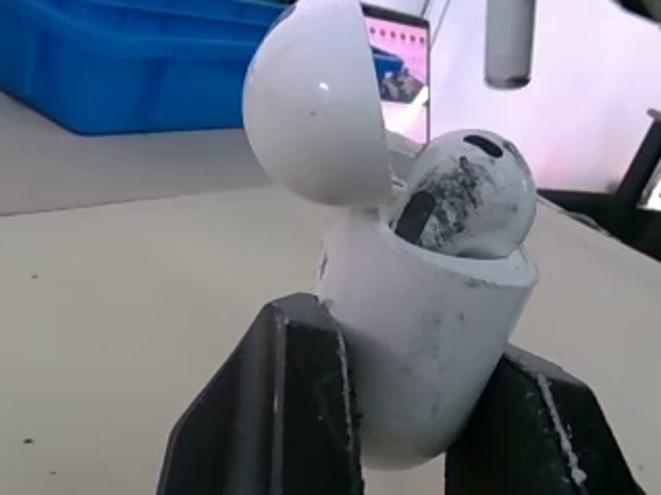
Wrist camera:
0.9 inches of clearance, enough for the small earbud near (468, 204)?
yes
